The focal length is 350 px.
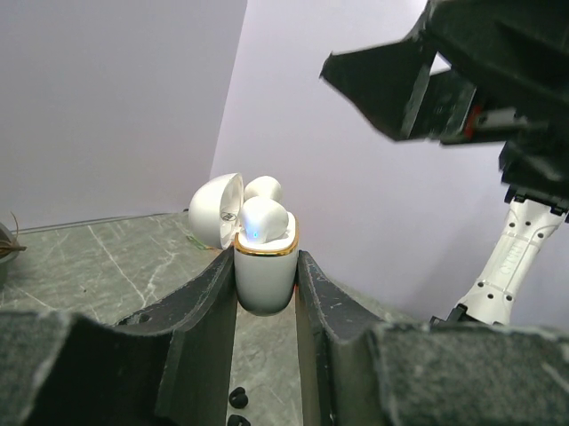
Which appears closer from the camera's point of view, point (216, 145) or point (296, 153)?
point (296, 153)

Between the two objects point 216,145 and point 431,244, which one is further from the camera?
point 216,145

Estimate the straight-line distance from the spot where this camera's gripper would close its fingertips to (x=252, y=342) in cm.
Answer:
43.0

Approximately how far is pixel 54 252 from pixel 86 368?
716 millimetres

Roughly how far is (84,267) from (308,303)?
635mm

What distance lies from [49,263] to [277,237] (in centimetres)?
62.9

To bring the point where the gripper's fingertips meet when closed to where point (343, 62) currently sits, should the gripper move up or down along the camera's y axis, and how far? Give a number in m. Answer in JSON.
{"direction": "up", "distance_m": 0.106}

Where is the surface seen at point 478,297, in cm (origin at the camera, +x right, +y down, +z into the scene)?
(25.6, 10.8, 45.2)

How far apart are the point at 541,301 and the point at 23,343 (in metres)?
0.830

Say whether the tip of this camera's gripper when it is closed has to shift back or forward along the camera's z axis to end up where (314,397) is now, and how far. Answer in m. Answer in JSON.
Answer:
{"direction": "back", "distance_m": 0.085}

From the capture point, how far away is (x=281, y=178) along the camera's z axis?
3.041ft

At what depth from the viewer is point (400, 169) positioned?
29.98 inches

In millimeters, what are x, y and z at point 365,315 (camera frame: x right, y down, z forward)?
(19, 23, 81)

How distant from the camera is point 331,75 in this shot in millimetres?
199

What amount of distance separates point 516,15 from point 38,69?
73.8cm

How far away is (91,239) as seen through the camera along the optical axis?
28.08 inches

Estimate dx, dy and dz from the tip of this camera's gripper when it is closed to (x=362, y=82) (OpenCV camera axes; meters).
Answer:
(0.053, -0.097, 0.058)

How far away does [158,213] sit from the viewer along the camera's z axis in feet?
3.172

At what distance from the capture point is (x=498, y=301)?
0.442 meters

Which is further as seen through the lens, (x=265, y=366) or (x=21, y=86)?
(x=21, y=86)

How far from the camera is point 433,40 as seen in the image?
130mm

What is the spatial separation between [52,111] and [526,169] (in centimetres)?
76.2

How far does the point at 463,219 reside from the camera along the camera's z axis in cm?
70.6

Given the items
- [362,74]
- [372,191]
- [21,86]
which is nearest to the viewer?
[362,74]

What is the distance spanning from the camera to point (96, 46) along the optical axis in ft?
2.216

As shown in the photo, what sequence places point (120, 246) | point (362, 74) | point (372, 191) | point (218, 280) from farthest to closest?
point (372, 191) > point (120, 246) > point (362, 74) > point (218, 280)

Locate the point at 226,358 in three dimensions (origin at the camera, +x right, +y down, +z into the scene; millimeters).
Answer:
(-18, 45, 109)
